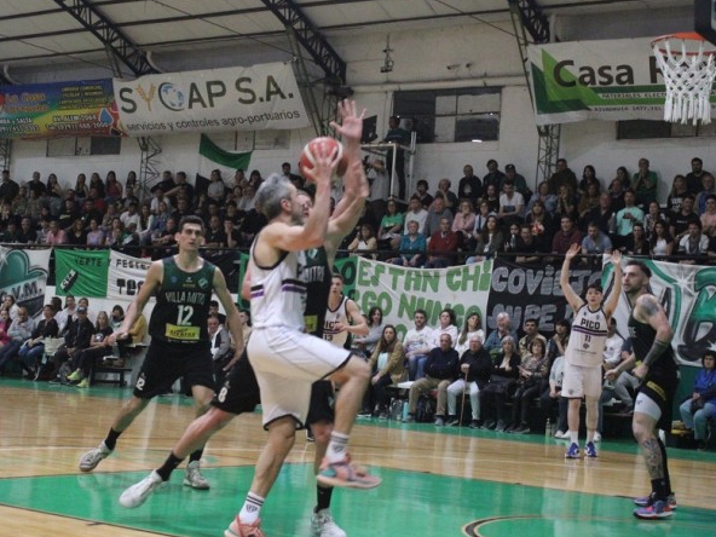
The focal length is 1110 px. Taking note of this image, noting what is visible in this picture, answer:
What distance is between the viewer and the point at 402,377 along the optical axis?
19.9 m

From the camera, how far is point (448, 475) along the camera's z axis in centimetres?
1111

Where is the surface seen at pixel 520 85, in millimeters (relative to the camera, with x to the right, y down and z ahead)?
(3745, -4220, 25475)

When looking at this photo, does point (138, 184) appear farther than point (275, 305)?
Yes

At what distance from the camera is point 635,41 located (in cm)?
2231

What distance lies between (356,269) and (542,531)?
14.0 meters

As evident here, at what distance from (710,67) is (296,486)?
10884mm

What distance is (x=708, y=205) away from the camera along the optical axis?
2032 centimetres

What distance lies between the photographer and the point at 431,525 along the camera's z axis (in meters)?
7.71

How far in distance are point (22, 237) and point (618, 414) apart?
1725 cm

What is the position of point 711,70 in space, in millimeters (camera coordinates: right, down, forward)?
(5575, -3117, 17478)

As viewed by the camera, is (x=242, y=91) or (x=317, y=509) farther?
(x=242, y=91)

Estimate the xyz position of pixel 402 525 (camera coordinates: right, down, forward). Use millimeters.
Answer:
(303, 1768, 7625)

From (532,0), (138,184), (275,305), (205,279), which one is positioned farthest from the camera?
(138,184)

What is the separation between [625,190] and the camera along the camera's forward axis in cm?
2197

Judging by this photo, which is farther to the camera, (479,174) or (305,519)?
(479,174)

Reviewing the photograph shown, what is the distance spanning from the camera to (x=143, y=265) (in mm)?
24248

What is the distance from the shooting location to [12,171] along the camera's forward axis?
34.3 metres

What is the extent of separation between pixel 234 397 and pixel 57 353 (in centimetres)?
1751

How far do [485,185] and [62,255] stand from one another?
391 inches

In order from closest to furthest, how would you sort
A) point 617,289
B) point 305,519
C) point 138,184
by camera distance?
1. point 305,519
2. point 617,289
3. point 138,184

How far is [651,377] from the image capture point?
9357mm

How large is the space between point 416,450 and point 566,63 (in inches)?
472
